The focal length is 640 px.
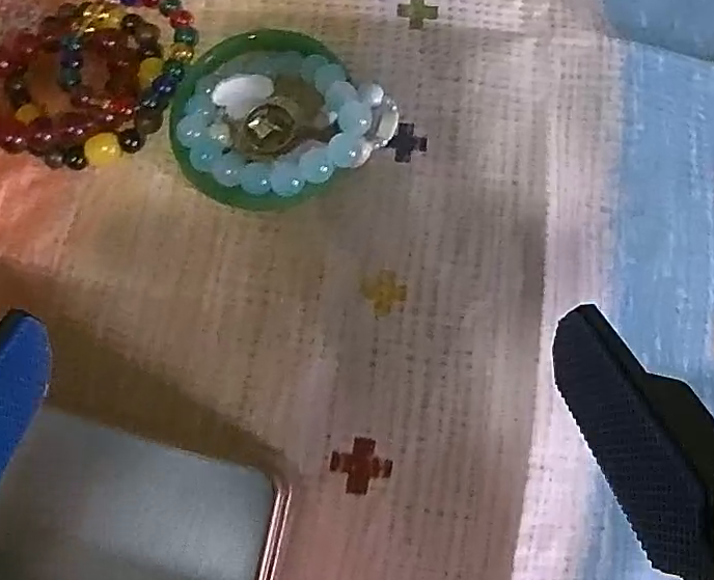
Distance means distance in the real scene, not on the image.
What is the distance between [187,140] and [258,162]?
0.03m

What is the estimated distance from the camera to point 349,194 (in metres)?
0.22

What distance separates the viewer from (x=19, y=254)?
8.50 inches

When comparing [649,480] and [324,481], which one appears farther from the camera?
[324,481]

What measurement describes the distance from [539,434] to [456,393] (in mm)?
31

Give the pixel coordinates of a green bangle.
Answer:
(208, 184)

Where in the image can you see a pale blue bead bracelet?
(284, 143)

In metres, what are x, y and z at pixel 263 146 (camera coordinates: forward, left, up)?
(0.219, 0.033, 0.050)

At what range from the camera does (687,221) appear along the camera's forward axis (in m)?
0.22

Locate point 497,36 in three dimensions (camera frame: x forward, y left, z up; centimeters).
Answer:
(23.2, -5.7, 9.7)

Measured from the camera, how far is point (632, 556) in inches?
7.57

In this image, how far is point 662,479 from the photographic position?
0.08 metres

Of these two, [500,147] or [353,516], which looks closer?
[353,516]

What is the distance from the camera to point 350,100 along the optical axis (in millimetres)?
213

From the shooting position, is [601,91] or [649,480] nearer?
[649,480]

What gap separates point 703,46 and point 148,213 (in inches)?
9.52

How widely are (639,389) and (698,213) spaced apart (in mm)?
160

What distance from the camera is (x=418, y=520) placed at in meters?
0.20

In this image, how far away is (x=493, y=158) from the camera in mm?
224
